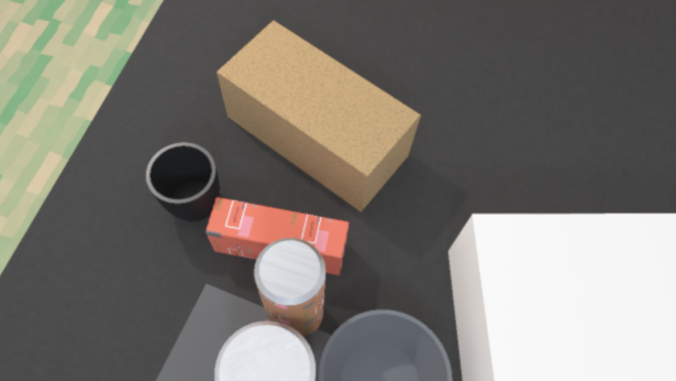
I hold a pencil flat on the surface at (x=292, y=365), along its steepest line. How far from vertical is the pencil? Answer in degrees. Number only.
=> 90
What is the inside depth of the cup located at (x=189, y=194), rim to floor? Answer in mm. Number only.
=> 58
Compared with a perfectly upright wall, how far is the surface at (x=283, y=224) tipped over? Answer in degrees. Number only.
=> 90
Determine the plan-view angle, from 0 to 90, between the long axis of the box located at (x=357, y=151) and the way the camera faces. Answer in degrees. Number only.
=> 57
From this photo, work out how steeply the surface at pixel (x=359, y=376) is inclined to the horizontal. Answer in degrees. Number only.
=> 0
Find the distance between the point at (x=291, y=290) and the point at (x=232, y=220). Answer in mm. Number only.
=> 137
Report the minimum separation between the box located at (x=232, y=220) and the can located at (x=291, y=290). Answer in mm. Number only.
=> 20
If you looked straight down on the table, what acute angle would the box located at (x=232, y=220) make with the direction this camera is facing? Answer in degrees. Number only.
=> 84
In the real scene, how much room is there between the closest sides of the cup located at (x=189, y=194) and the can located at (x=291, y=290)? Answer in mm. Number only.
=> 101
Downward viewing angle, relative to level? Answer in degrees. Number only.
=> 63
